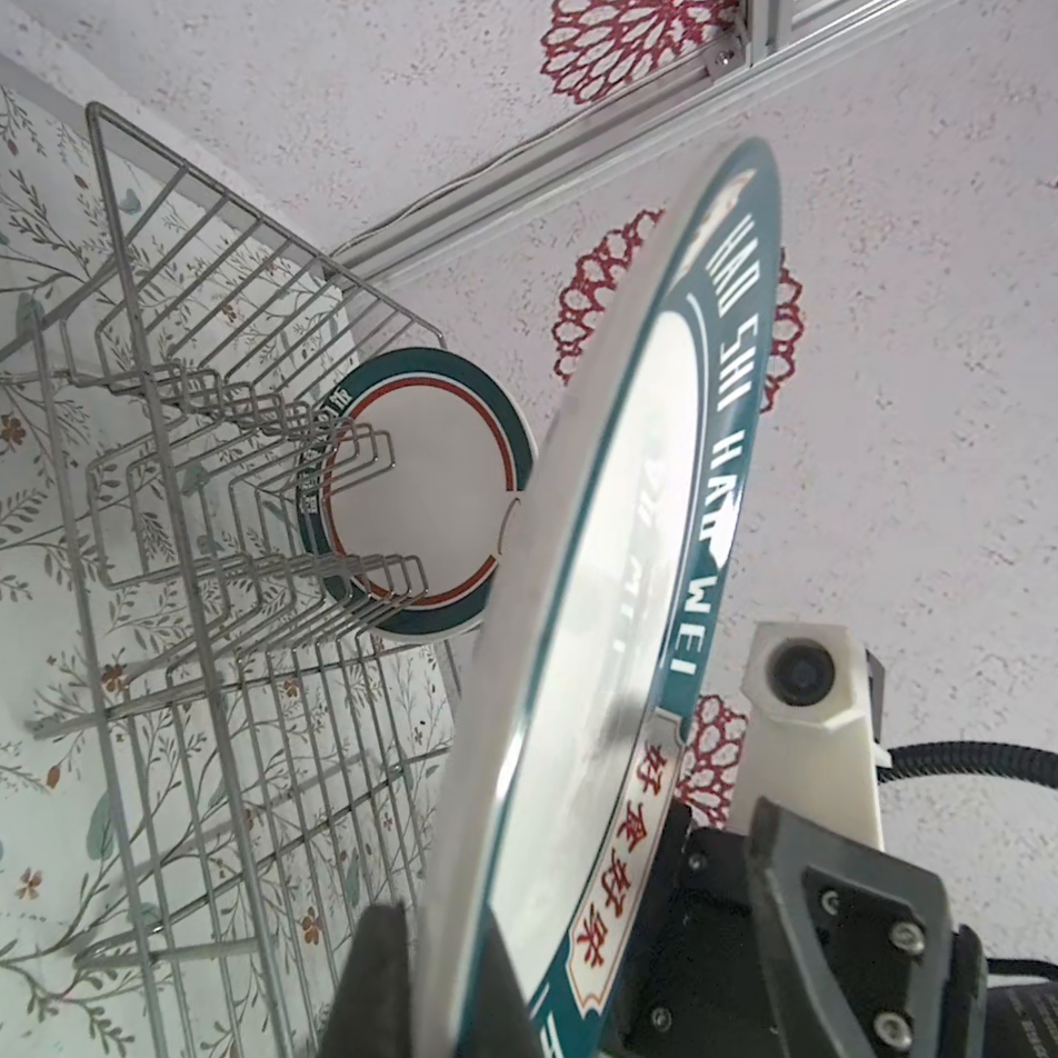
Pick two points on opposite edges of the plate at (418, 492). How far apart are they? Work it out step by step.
True span ≈ 16.2 cm
Edges: (369, 603), (453, 355)
Span in the image = √((453 - 369)² + (603 - 355)²) = 262 px
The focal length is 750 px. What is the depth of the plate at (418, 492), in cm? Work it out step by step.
Distance from the camera = focal length × true span / span in the image = 750 × 16.2 / 262 = 46.4 cm
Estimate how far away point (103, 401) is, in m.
0.39
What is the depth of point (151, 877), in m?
0.33
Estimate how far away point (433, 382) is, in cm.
47.9
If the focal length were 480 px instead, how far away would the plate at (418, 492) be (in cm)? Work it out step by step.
Distance from the camera = focal length × true span / span in the image = 480 × 16.2 / 262 = 29.7 cm
